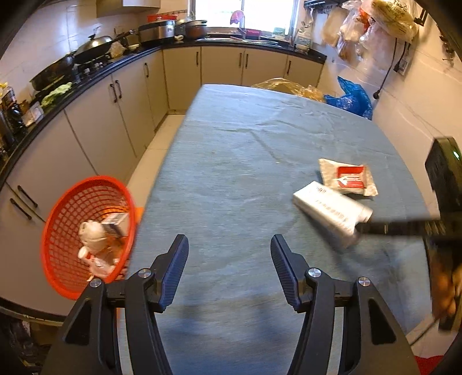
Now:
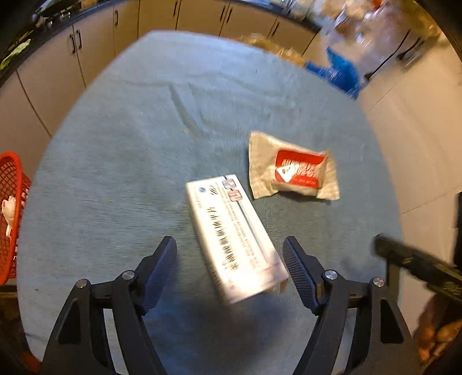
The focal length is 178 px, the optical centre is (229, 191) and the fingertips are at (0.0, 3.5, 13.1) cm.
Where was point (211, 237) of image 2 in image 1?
[329, 214]
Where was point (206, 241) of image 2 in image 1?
[327, 216]
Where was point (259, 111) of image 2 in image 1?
[314, 145]
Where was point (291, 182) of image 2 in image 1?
[348, 186]
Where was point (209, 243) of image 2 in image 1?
[329, 216]
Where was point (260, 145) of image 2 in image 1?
[326, 166]
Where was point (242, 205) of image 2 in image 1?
[335, 197]
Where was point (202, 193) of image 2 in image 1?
[310, 194]
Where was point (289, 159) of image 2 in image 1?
[343, 173]
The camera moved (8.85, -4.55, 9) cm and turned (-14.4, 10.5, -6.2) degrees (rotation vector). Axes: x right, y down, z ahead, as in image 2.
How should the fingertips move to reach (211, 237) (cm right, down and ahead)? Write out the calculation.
Same point in image 1: (329, 214)
Lens distortion: too large to triangulate
Depth by eye ~ 13.2 cm
Right of the camera = (x - centre x) * depth / focal length = (211 - 229) * 13.2 / 178 = -1.3 cm
Down from the camera = (y - centre y) * depth / focal length = (237 - 191) * 13.2 / 178 = 3.4 cm
From the fingertips = (right, down, depth) - fingertips = (-1.3, 3.4, 13.2) - (0.0, 3.5, 13.1) = (-1.3, -0.1, 0.1) cm
Is that point where the fingertips would close? yes
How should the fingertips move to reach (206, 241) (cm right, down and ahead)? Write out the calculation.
Same point in image 1: (327, 216)
Lens distortion: too large to triangulate
Depth by eye ~ 13.0 cm
Right of the camera = (x - centre x) * depth / focal length = (206 - 229) * 13.0 / 178 = -1.7 cm
Down from the camera = (y - centre y) * depth / focal length = (241 - 191) * 13.0 / 178 = 3.7 cm
From the fingertips = (right, down, depth) - fingertips = (-1.7, 3.7, 13.0) - (0.0, 3.5, 13.1) = (-1.7, 0.2, -0.1) cm
Is that point where the fingertips would close? yes
